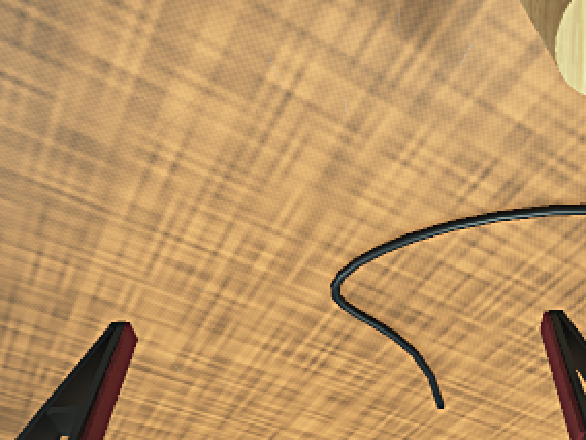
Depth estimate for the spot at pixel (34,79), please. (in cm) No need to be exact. 20
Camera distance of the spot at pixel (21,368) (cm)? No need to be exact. 30
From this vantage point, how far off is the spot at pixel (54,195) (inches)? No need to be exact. 9
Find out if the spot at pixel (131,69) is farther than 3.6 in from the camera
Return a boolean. True
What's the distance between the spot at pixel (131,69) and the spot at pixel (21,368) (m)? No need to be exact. 0.18
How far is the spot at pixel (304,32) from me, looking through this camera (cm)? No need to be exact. 18
